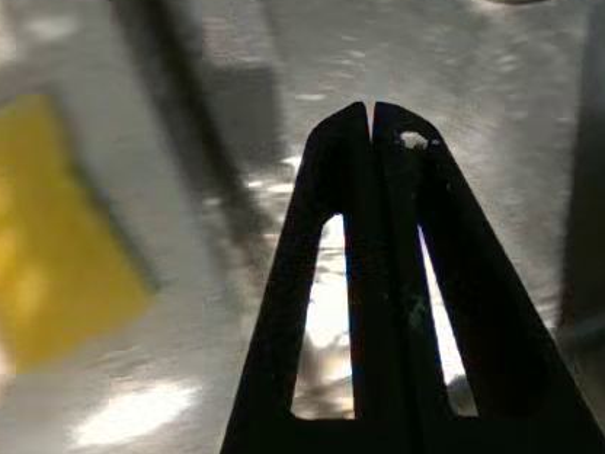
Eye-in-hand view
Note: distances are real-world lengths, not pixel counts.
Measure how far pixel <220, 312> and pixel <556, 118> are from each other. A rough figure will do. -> around 33 centimetres
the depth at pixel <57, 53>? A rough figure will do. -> around 38 centimetres
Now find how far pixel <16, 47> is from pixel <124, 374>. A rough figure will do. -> around 14 centimetres
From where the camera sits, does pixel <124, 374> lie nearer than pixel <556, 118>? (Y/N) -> Y
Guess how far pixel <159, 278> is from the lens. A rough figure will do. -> around 38 centimetres
